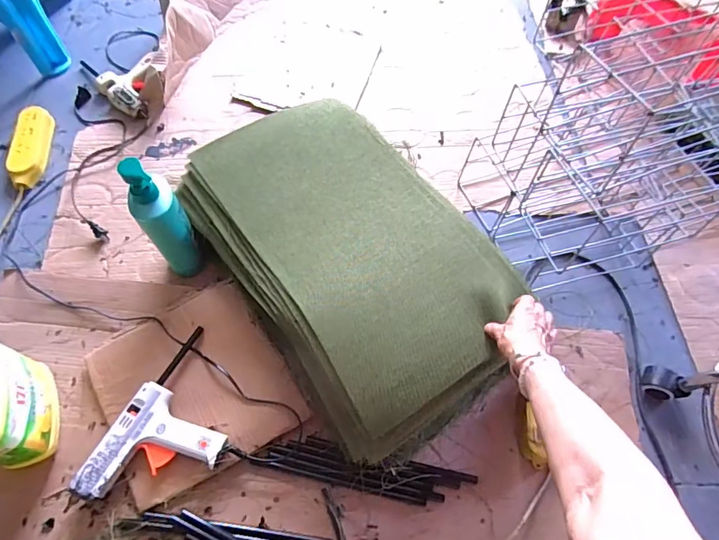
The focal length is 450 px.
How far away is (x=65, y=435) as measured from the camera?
2.268 ft

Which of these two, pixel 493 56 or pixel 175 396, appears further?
pixel 493 56

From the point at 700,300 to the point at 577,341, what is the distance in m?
0.255

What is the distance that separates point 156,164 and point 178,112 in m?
0.147

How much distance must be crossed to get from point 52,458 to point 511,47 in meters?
1.320

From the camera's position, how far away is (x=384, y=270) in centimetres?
68.5

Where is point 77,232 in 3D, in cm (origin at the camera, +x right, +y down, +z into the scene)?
(-53.7, -7.1, 86.3)

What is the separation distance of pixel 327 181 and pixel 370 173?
0.075 meters

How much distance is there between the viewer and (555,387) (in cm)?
45.8

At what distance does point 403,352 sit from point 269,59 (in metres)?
0.848

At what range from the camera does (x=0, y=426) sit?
55.5 cm

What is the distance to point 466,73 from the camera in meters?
1.138

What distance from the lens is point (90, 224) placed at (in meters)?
0.855

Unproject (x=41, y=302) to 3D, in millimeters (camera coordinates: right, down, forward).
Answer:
(-543, 55, 774)

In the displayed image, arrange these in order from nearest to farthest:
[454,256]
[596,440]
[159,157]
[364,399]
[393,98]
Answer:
1. [596,440]
2. [364,399]
3. [454,256]
4. [159,157]
5. [393,98]

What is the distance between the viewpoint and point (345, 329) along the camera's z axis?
635 millimetres

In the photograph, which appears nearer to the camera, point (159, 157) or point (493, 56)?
point (159, 157)

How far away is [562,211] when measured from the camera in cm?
91.1

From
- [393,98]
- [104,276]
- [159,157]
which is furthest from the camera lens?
[393,98]

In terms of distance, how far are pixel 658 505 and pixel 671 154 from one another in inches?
25.62

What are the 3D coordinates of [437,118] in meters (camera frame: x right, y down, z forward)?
(0.177, -0.342, 1.028)

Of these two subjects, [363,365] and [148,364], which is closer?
[363,365]

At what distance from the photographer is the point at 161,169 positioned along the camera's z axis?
0.952 m
